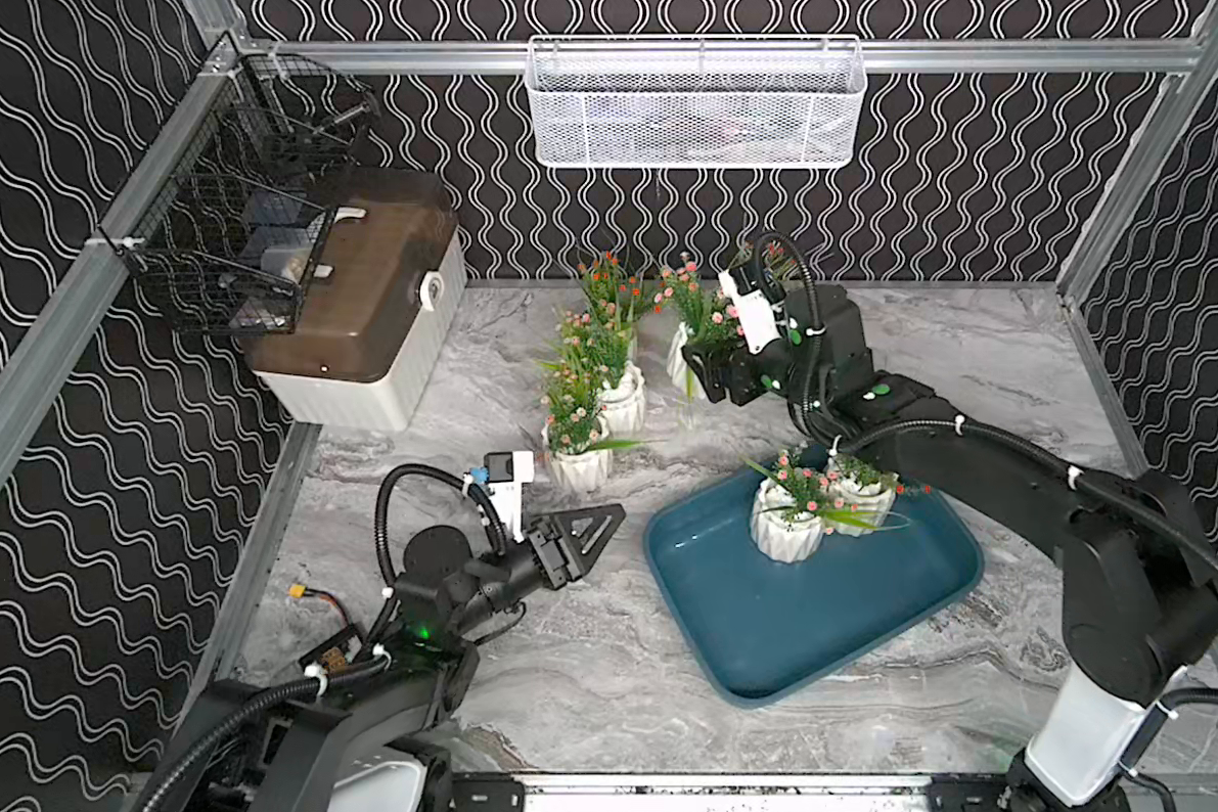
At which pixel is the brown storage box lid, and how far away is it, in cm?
(375, 264), 96.9 cm
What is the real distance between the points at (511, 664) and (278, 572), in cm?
31.7
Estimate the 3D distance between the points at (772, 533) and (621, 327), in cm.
32.7
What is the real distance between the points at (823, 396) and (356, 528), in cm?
62.8
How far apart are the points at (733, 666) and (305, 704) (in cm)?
49.4
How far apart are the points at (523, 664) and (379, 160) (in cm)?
71.5
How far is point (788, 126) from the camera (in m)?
0.973
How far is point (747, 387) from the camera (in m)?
0.799
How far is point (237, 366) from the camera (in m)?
0.968
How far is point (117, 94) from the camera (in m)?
0.760
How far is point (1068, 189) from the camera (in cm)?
112.6
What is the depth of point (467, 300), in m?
1.207
